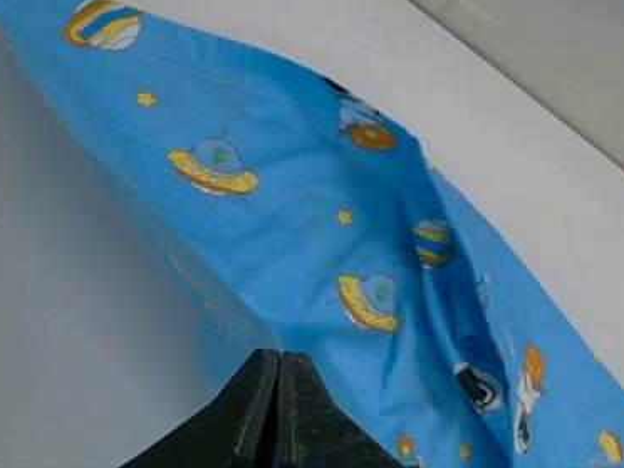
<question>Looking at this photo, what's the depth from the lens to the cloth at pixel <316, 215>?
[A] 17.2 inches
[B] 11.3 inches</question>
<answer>[A] 17.2 inches</answer>
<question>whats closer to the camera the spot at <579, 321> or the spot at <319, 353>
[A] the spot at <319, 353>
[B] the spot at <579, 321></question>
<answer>[A] the spot at <319, 353></answer>
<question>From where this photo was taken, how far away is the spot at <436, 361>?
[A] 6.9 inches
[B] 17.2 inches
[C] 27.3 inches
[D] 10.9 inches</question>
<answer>[B] 17.2 inches</answer>
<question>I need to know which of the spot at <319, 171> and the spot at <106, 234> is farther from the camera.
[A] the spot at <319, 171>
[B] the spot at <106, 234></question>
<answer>[A] the spot at <319, 171></answer>
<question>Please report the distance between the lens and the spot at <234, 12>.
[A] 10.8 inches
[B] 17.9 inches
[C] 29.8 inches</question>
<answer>[B] 17.9 inches</answer>
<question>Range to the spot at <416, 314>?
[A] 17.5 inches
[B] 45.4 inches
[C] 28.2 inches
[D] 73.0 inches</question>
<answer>[A] 17.5 inches</answer>
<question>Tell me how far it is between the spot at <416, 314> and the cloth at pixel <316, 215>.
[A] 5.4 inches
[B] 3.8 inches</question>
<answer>[B] 3.8 inches</answer>
